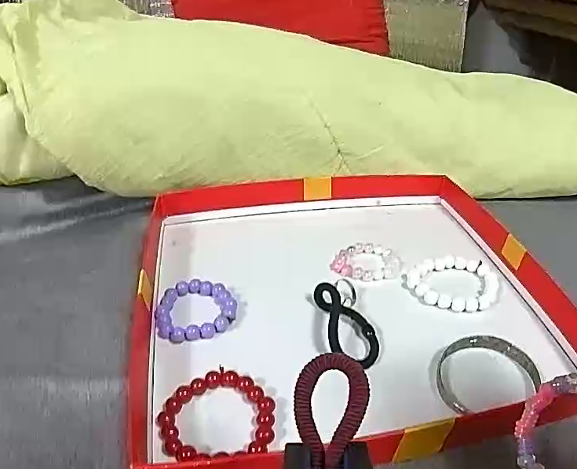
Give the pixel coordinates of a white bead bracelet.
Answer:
(451, 282)

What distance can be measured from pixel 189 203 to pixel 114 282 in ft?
0.319

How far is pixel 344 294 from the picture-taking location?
0.321 metres

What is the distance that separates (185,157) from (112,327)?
6.93 inches

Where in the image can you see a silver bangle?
(487,371)

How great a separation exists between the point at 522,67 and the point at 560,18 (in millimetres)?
348

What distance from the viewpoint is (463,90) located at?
47.6 cm

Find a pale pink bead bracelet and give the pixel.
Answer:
(567, 437)

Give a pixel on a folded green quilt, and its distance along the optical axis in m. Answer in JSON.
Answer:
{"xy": [239, 108], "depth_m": 0.417}

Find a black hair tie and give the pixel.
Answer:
(349, 324)

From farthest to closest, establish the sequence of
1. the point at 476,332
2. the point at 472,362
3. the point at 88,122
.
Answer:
the point at 88,122
the point at 476,332
the point at 472,362

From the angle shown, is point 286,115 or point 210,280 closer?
point 210,280

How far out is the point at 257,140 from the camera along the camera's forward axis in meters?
0.427

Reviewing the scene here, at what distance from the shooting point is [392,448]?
201 mm

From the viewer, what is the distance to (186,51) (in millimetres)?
416

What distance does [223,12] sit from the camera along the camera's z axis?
34.23 inches

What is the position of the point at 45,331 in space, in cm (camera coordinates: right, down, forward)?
(-17.3, 6.1, 30.7)

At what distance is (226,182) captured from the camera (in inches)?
17.39

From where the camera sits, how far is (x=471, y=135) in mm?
447

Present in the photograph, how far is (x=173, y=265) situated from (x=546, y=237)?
0.336 meters

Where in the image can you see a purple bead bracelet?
[198, 309]

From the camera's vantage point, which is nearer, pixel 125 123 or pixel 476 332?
pixel 476 332

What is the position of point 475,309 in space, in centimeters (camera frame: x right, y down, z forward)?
(12.5, 4.7, 30.3)
